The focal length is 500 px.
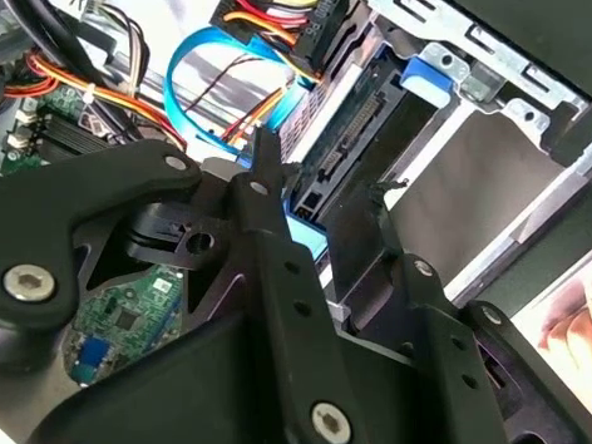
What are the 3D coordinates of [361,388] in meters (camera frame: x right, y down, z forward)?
(0.011, 0.027, 0.082)

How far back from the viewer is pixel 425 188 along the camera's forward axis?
0.310 m

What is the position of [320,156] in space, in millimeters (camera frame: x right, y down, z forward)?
(9, -25, 190)

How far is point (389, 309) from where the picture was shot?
0.116 meters

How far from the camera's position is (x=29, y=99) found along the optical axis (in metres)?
0.315

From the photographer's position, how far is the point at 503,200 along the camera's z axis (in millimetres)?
216

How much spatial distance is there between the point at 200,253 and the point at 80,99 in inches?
9.97

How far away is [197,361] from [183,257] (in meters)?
0.043

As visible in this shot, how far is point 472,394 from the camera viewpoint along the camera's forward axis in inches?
3.32

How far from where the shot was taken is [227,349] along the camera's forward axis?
0.249 ft

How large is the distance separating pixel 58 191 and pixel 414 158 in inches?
5.31

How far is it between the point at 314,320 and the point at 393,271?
1.87 inches

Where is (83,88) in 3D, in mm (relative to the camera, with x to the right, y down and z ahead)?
(-98, -62, 223)

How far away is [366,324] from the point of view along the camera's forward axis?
0.123 meters

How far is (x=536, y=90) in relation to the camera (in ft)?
0.510

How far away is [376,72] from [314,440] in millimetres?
140

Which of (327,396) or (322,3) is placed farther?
(322,3)

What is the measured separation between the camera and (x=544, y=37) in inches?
5.62

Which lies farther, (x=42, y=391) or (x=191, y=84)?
(x=191, y=84)

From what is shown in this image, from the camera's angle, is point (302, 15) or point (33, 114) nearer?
point (302, 15)

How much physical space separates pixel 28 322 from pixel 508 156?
0.734 feet

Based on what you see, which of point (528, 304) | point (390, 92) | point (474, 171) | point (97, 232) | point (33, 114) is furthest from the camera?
point (33, 114)

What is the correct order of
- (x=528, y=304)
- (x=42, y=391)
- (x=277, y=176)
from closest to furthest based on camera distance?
(x=42, y=391) → (x=277, y=176) → (x=528, y=304)
